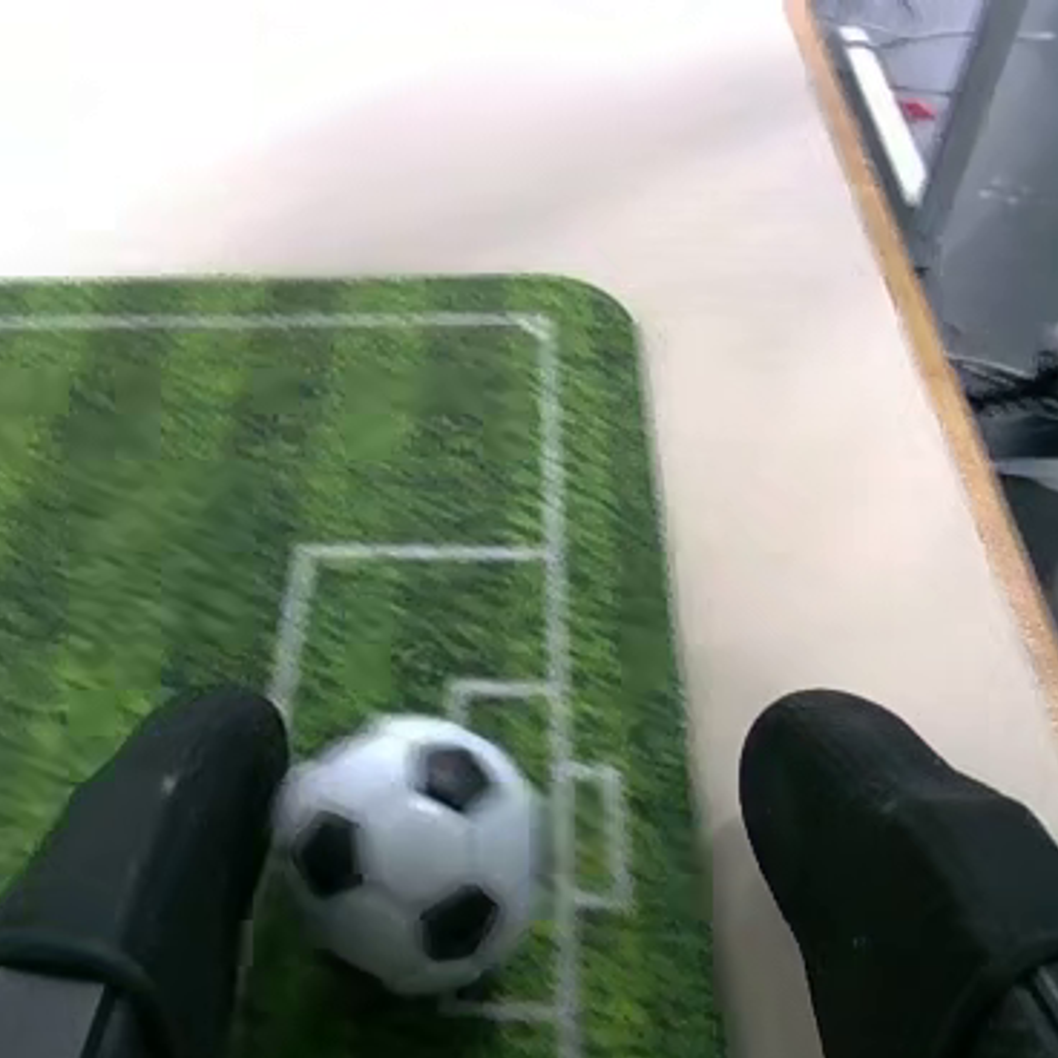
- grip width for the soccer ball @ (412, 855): 2 centimetres.
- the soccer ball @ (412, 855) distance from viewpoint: 9 centimetres.
